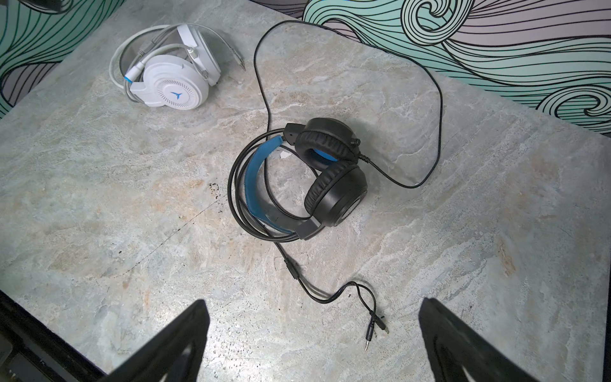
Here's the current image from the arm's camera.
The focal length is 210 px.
Straight-line range from the fingertips to the white headphones: 16.7 inches.
